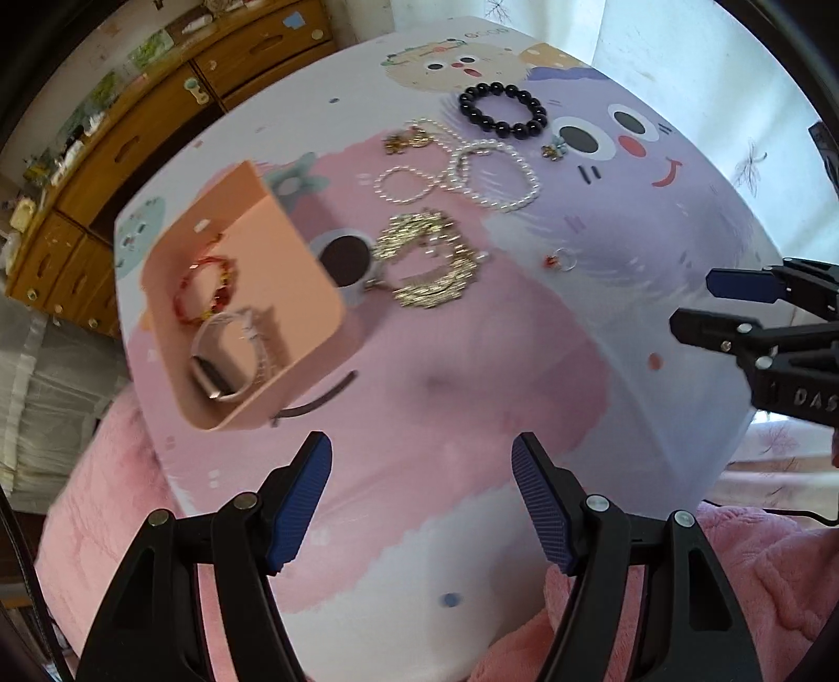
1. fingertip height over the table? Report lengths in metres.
0.060 m
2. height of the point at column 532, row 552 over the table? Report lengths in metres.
0.000 m
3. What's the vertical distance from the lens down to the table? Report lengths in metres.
0.195 m
